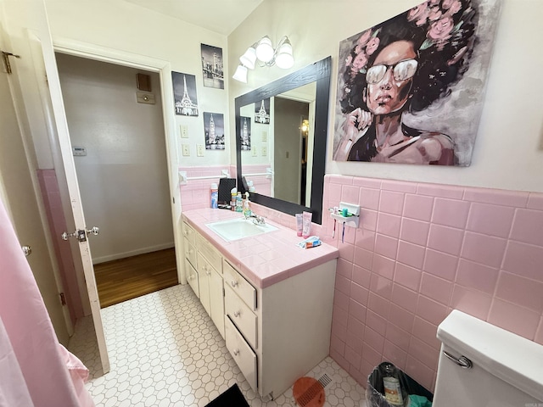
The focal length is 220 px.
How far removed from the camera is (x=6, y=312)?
1.89ft

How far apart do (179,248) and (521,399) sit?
7.57ft

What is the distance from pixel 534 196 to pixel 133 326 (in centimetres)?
242

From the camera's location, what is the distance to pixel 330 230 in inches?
51.8

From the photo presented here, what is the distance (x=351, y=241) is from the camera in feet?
3.94

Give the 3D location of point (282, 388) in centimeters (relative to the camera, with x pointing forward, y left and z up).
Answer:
(122, -6, -105)

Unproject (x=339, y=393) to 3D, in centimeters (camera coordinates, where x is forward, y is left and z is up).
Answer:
(122, -39, -108)

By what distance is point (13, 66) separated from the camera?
1.28m

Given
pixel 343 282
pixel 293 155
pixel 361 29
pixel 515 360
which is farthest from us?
pixel 293 155

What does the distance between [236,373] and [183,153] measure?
5.89 feet

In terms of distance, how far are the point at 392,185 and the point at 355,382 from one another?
1.19 meters

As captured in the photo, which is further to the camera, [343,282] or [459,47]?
[343,282]

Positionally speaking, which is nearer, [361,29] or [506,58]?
[506,58]

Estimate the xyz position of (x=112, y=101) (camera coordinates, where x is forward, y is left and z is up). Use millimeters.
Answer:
(2512, 1854, 1192)

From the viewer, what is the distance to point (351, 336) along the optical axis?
129 centimetres

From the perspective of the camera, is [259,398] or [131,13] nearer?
[259,398]

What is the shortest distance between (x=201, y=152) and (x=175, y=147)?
24 cm

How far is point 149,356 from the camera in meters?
1.47

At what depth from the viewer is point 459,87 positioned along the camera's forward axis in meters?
0.78

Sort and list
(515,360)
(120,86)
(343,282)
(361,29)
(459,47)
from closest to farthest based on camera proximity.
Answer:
(515,360) → (459,47) → (361,29) → (343,282) → (120,86)

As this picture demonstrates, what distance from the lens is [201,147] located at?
6.98 ft

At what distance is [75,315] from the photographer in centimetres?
181

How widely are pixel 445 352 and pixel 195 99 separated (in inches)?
92.6
